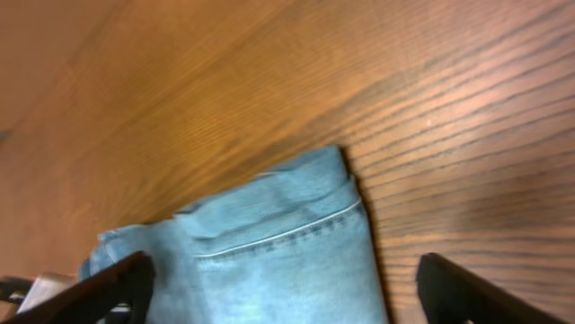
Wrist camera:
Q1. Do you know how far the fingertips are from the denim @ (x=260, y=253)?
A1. around 7.2 in

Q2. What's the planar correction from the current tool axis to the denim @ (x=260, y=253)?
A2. left 0.9 in, then down 4.6 in

